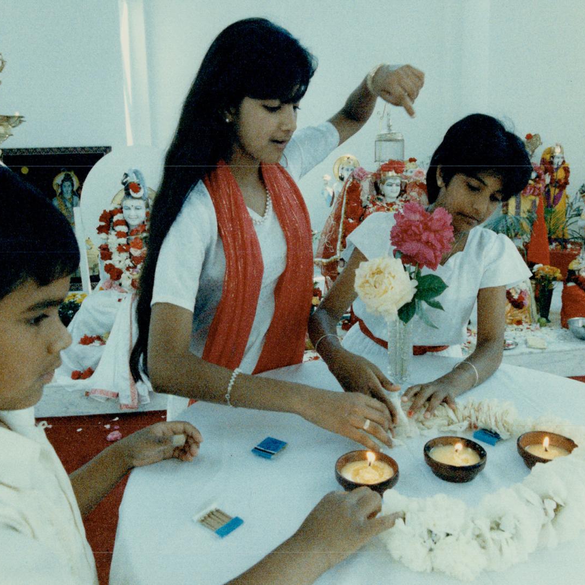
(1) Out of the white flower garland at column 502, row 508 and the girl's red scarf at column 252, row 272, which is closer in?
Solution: the white flower garland
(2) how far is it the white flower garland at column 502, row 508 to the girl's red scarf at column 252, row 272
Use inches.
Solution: 22.4 inches
